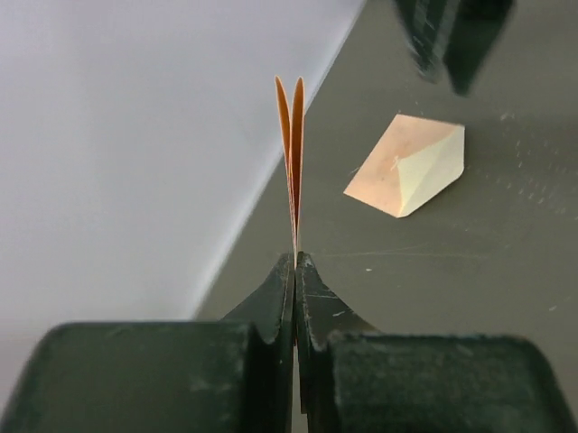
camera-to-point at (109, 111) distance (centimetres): 54.1
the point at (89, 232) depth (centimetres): 55.8
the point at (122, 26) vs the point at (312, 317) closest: point at (312, 317)
